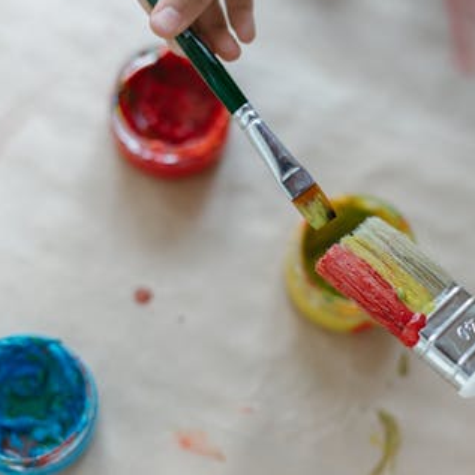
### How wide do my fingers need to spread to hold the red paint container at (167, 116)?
57 mm

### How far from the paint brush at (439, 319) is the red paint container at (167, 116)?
230 mm

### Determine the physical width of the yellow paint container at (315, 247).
68 mm

